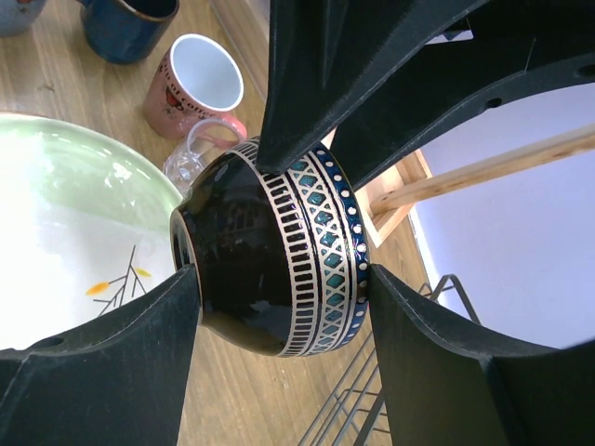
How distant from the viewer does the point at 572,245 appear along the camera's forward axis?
0.52m

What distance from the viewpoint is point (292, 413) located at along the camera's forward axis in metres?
0.39

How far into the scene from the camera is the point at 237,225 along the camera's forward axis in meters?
0.14

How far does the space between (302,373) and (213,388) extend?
0.368 feet

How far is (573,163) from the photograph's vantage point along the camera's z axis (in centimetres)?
51.0

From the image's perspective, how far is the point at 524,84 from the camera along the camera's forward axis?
0.453 feet

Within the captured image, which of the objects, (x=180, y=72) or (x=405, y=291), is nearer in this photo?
(x=405, y=291)

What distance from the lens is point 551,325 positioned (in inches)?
21.98

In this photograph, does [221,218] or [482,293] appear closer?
[221,218]

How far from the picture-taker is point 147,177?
293 millimetres

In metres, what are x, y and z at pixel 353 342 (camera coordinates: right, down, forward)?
(0.070, 0.154, 0.477)

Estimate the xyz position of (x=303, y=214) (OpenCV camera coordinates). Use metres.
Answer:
(0.001, -0.004, 0.135)

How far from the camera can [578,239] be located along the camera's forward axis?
0.52 meters

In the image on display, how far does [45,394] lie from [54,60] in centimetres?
34.8

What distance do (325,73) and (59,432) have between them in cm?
10.9

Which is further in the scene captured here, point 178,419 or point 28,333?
point 28,333

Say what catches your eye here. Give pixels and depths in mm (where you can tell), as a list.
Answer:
- dark bowl (242, 279): 136 mm
- pink mug (194, 88)
- clear glass (191, 158)
- cream plate (65, 224): 248 mm

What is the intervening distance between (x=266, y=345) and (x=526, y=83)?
14.5cm
